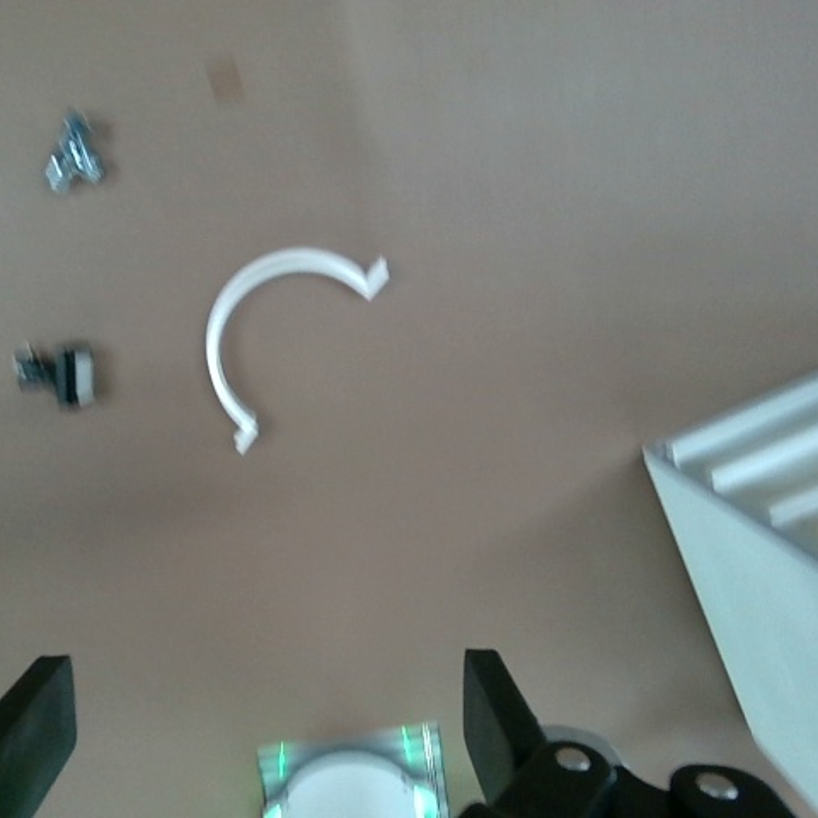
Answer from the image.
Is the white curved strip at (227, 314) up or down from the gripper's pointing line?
up
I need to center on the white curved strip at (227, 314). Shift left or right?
left
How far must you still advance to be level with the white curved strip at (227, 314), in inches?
15.9
